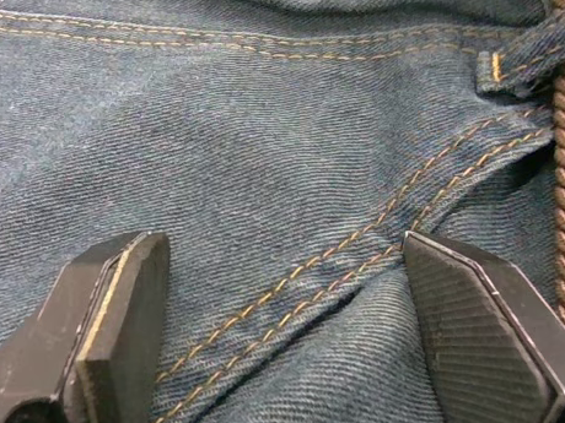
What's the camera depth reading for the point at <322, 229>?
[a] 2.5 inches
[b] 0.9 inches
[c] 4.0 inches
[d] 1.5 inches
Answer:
[c]
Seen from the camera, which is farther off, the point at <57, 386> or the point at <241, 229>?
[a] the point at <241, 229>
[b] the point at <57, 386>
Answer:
[a]
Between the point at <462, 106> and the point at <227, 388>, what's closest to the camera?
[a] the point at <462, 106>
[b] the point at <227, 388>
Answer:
[b]
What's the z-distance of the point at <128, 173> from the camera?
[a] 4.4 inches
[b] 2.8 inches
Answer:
[a]
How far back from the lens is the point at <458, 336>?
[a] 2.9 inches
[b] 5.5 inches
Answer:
[a]
